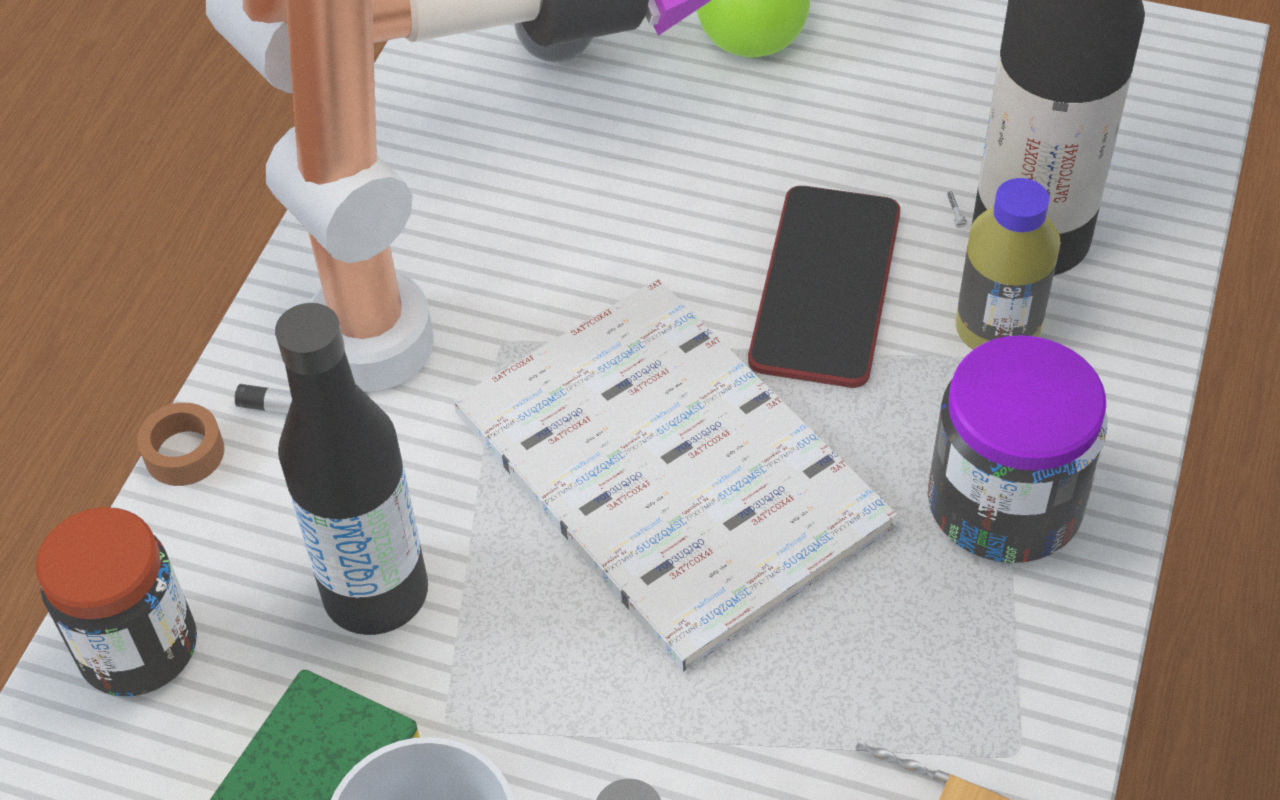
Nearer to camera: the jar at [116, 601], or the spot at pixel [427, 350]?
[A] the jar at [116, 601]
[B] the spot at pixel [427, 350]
[A]
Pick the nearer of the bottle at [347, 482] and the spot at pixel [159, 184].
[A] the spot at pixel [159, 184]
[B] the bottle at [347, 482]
[B]
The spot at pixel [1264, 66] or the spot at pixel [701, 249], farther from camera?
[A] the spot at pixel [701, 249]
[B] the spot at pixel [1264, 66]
[B]
